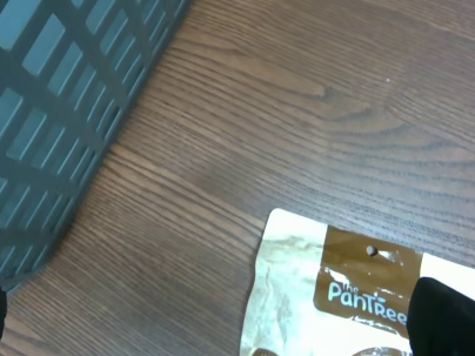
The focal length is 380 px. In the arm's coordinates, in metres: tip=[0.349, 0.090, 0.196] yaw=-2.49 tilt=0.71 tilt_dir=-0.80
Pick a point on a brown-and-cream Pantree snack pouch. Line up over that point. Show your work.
Brown-and-cream Pantree snack pouch: at (335, 280)
Where the gripper would land: (224, 276)
Gap right in the picture ≈ 0.077 m
Gap up in the picture ≈ -0.001 m
Picture right, in the arm's axes = (cos(yaw), sin(yaw)) = (cos(-2.49), sin(-2.49)) = (-0.795, -0.606)
Picture up, in the arm's axes = (-sin(yaw), cos(yaw)) = (0.606, -0.795)
Move = gap right × picture right + gap up × picture up = 0.077 × (-0.795, -0.606) + (-0.001) × (0.606, -0.795) = (-0.062, -0.046) m
Target = tip + move = (0.349, 0.090) + (-0.062, -0.046) = (0.287, 0.044) m
Length of the move = √((-0.062)² + (-0.046)²) = 0.077 m
Lined up before the move (within 0.02 m)? 0.077 ≥ 0.02, so no
